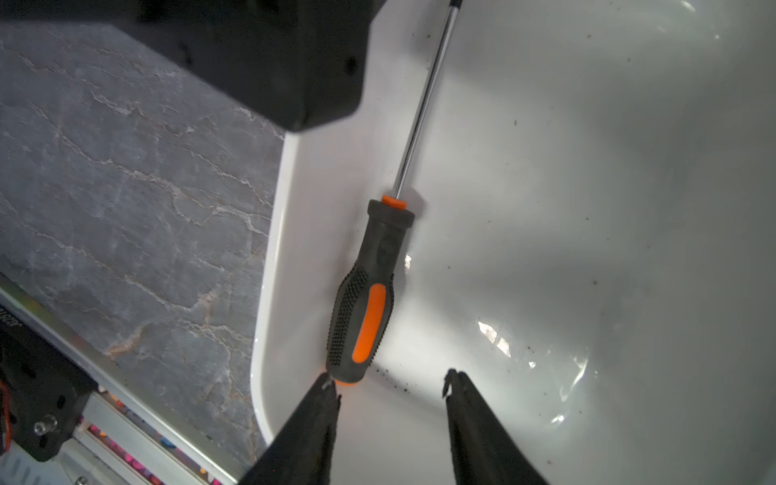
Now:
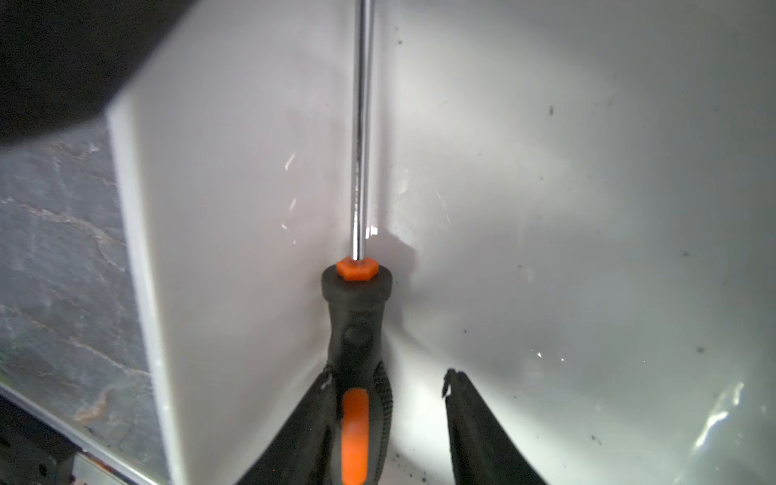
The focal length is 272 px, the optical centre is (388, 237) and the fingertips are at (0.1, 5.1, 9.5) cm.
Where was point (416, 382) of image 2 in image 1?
[408, 306]
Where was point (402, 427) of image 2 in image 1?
[393, 344]
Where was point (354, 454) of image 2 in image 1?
[367, 333]
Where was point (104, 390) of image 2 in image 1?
[142, 324]
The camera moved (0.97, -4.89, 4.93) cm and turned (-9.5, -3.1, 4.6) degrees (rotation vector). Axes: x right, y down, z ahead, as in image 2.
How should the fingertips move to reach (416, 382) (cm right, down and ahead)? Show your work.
Same point in image 1: (408, 306)
Lens distortion: small
Corrected for the turn = (408, 306) rotated by (9.5, 3.1, -4.6) degrees = (426, 257)
Shift in y = 257 - 382 = -125 px
Pixels from centre = 257 - 237 = 20 px
Depth = (focal length * move down - pixels from centre * move ahead) / shift = (272 * (-4.89) - 20 * 4.93) / (-125) = (-1330.08 - 98.6) / (-125) = -1428.68 / (-125) = 11.4 cm
Right of the camera ≈ 1.2 cm
Down from the camera ≈ 5.7 cm
From the fingertips = (right, down, depth) - fingertips = (1.2, 5.7, 11.4) - (0.1, 5.1, 9.5) = (1.1, 0.6, 1.9) cm
Between the fingers? maybe
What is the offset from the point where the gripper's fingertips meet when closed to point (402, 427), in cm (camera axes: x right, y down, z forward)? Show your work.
Same point in image 1: (393, 344)
Lens distortion: small
Corrected for the turn = (393, 344) rotated by (9.5, 3.1, -4.6) degrees = (414, 294)
Shift in y = 294 - 427 = -133 px
Pixels from centre = 294 - 237 = 57 px
Depth = (focal length * move down - pixels from centre * move ahead) / shift = (272 * (-4.89) - 57 * 4.93) / (-133) = (-1330.08 - 281.01) / (-133) = -1611.09 / (-133) = 12.1 cm
Right of the camera ≈ 0.6 cm
Down from the camera ≈ 7.9 cm
From the fingertips = (right, down, depth) - fingertips = (0.6, 7.9, 12.1) - (0.1, 5.1, 9.5) = (0.5, 2.8, 2.6) cm
Between the fingers? no
